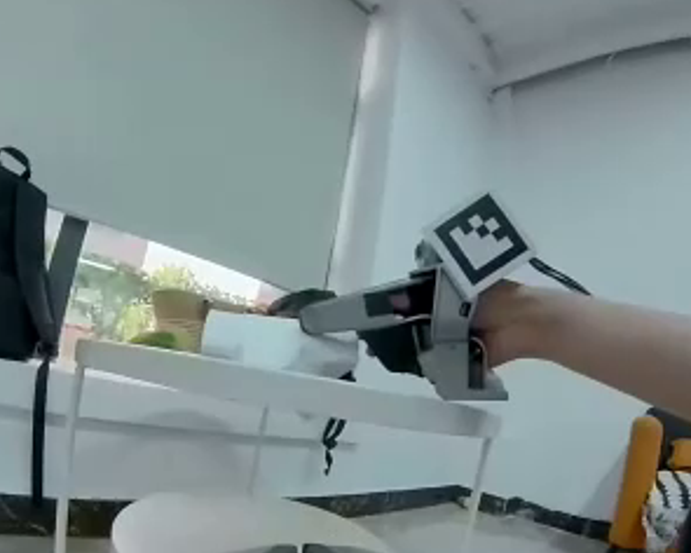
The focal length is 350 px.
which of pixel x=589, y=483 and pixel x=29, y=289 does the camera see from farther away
pixel x=589, y=483

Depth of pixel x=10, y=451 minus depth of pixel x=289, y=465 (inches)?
-19.8

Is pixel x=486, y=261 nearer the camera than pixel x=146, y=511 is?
yes

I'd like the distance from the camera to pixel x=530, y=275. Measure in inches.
79.4

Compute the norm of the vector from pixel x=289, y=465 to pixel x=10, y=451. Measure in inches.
30.5

